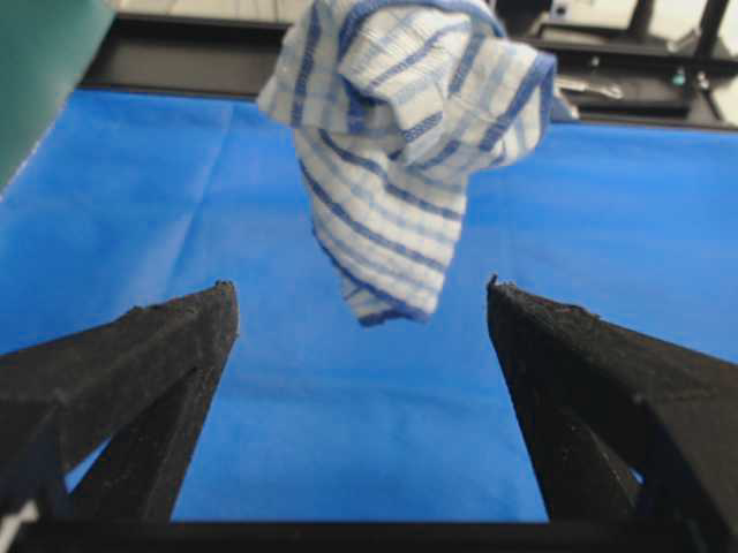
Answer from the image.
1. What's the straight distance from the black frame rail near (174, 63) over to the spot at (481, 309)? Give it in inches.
20.0
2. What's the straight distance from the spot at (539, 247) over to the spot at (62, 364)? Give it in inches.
21.2
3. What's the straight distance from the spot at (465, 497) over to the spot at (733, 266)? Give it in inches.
13.0
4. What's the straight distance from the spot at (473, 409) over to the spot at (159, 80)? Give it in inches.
21.4
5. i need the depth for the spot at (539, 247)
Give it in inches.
23.9
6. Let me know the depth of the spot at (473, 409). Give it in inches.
18.8
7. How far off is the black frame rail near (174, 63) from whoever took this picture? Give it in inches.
33.6
